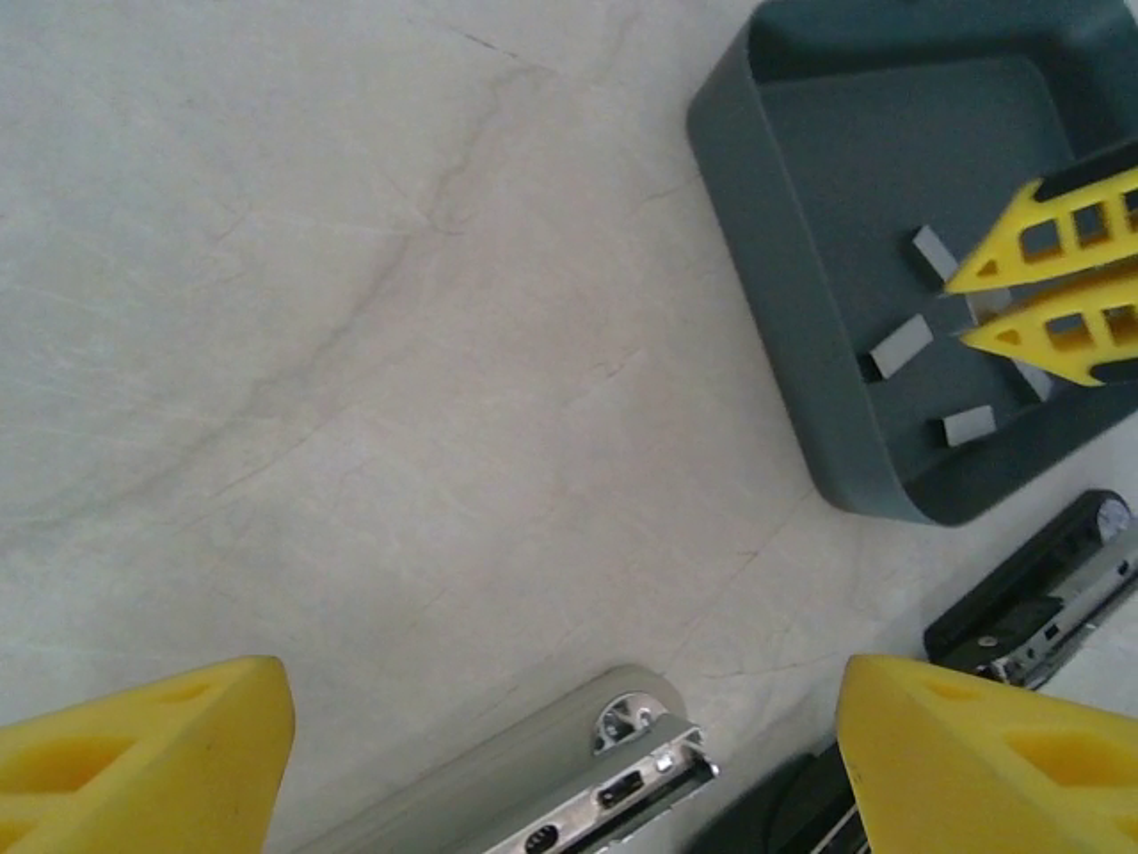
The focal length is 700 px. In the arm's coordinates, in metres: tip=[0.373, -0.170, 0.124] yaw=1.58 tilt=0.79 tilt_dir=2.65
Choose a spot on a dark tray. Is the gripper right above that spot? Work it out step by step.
Dark tray: pixel (856, 123)
Going straight down, the gripper lands at: (392, 639)
Offset right in the image ~ 0.183 m
Offset up in the image ~ 0.203 m
Image right, in the arm's axes = (cos(yaw), sin(yaw)) = (cos(1.58), sin(1.58)) = (-0.009, 1.000)
Image up, in the arm's axes = (-sin(yaw), cos(yaw)) = (-1.000, -0.009)
Move = offset right * image right + offset up * image up = 0.183 * (-0.009, 1.000) + 0.203 * (-1.000, -0.009) = (-0.205, 0.181) m
Goal = tip + move = (0.373, -0.170) + (-0.205, 0.181) = (0.168, 0.011) m
Length of the move = sqrt((-0.205)**2 + 0.181**2) = 0.273 m
Lined up (within 0.02 m)? 0.273 >= 0.02, so no
